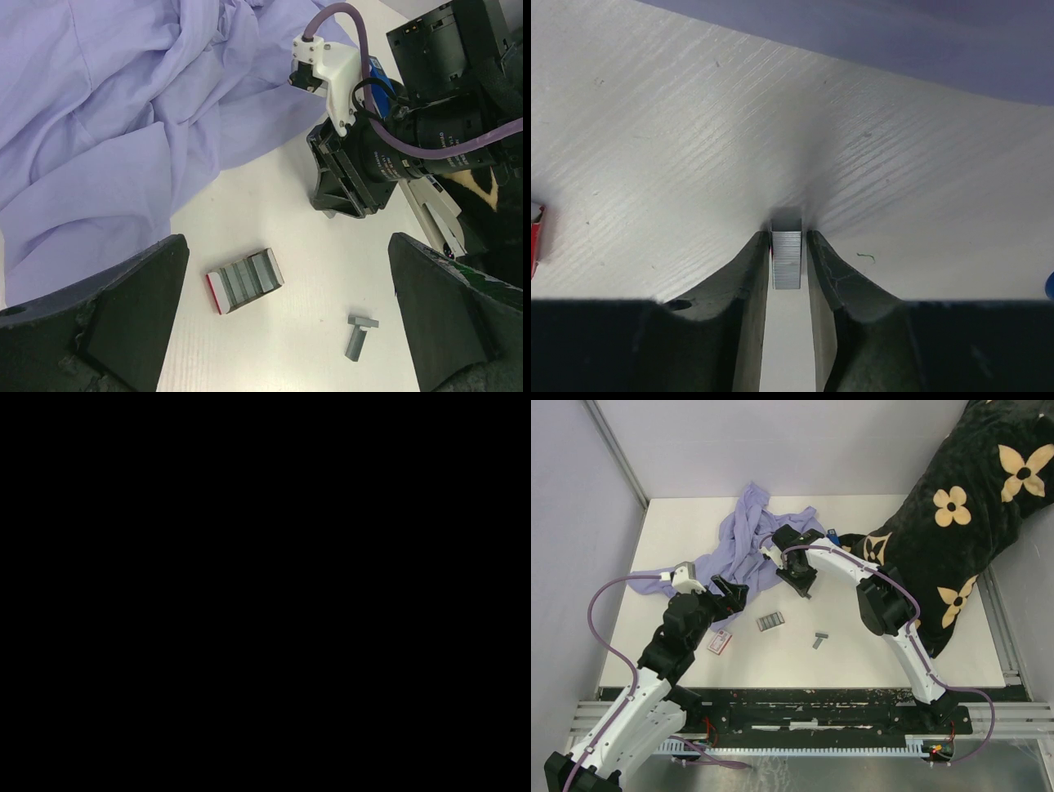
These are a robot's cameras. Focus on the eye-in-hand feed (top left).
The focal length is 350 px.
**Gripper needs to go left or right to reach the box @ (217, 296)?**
left

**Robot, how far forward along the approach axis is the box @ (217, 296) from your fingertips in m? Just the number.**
0.05

